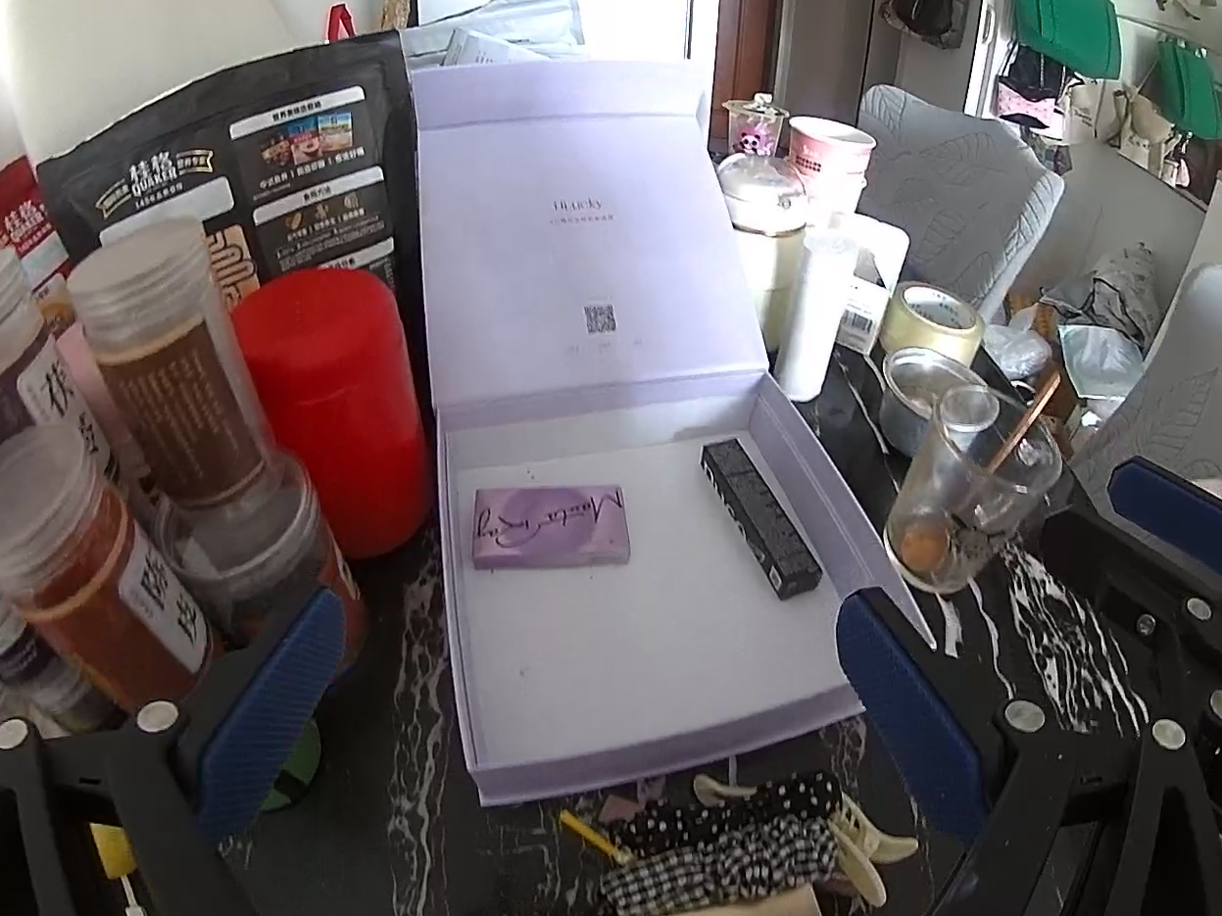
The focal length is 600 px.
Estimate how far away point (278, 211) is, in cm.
30.8
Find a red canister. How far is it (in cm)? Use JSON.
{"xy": [323, 345], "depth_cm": 25.9}
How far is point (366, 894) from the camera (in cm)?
19.4
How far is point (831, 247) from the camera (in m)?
0.390
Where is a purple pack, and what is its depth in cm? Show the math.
Position in the image: (530, 526)
Edge pixels: (475, 528), (628, 525)
Size in pixels = sqrt((628 - 475)**2 + (528 - 525)**2) = 153 px
Real size ~ 8.8 cm
Distance = focal length * real size / size in pixels = 600 * 8.8 / 153 = 34.5 cm
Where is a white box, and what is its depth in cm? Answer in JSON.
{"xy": [568, 190], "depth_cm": 40.7}
